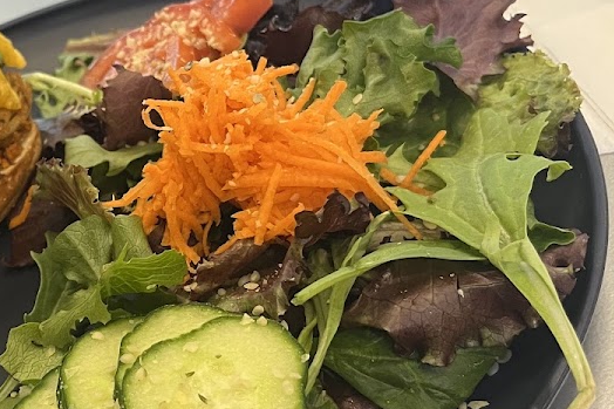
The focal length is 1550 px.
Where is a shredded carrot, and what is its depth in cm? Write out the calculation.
Location: (253, 155)
Endpoints: (110, 203), (442, 135)
Apparent size = √((442 - 110)² + (203 - 135)²) = 339 px
Real size ≈ 8.4 cm
Distance = focal length × real size / apparent size = 1550 × 8.4 / 339 = 38.4 cm
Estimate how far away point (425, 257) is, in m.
0.356
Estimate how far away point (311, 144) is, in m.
0.371
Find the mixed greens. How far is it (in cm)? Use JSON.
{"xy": [248, 333], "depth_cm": 34.7}
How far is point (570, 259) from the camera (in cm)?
35.0
